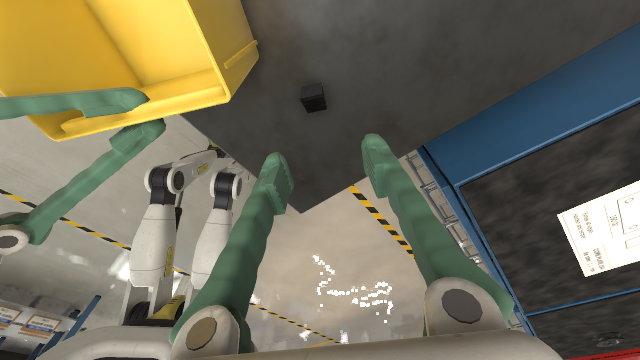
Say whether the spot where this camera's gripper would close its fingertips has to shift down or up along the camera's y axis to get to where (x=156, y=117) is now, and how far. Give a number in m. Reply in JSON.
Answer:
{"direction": "up", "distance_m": 0.033}

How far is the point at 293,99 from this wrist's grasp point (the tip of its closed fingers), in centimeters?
14.4

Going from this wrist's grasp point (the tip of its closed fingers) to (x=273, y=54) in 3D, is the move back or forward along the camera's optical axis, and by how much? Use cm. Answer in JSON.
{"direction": "forward", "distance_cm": 7.8}

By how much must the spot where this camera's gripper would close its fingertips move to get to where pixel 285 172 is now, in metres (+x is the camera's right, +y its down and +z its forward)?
(-0.030, 0.007, -0.006)

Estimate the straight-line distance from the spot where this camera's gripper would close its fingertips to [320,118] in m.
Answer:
0.142

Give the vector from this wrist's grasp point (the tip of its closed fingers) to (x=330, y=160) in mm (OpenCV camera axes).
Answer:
(11, -17, 166)

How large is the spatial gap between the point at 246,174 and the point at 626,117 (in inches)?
36.56

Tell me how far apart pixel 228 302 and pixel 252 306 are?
2939 mm

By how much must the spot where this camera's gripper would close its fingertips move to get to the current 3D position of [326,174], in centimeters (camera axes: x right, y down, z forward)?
(0.6, 0.4, 18.3)

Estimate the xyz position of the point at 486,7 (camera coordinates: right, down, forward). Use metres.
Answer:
(0.166, -0.172, 0.230)

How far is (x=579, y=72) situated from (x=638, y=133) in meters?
0.115

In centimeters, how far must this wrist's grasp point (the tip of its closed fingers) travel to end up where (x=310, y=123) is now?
14.4

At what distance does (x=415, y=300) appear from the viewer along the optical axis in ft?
8.331

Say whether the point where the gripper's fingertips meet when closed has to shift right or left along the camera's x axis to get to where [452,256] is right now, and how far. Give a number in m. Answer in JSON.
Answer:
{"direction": "right", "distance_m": 0.040}

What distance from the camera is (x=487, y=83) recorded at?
27.6cm

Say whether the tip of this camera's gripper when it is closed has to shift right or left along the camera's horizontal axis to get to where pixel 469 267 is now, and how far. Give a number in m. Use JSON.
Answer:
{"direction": "right", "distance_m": 0.043}

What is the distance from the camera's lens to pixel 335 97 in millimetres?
284

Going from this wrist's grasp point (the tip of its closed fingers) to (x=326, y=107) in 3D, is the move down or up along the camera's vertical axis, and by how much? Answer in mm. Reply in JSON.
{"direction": "up", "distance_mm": 76}

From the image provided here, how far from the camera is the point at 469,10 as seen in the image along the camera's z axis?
0.759ft

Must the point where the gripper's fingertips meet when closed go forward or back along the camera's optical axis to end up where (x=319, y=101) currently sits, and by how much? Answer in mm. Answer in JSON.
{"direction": "forward", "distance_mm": 81}
